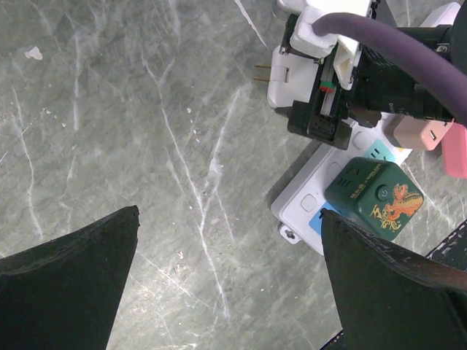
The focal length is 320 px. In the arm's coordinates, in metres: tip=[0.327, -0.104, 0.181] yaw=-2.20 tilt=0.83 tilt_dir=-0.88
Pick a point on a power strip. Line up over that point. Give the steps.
Power strip: at (299, 203)
Going straight down, the gripper lands at: (189, 178)
Error right in the image ≈ 0.105 m
Error up in the image ≈ -0.024 m
Image right, in the arm's axes = (cos(yaw), sin(yaw)) = (cos(-2.20), sin(-2.20)) = (-0.589, -0.808)
Image up, in the arm's axes = (-sin(yaw), cos(yaw)) = (0.808, -0.589)
Move = error right · image right + error up · image up = 0.105 · (-0.589, -0.808) + (-0.024) · (0.808, -0.589) = (-0.081, -0.071) m
Target = tip + move = (0.327, -0.104) + (-0.081, -0.071) = (0.246, -0.175) m
Length of the move = √((-0.081)² + (-0.071)²) = 0.108 m
Lined up to begin with (within 0.02 m)? 0.108 ≥ 0.02, so no
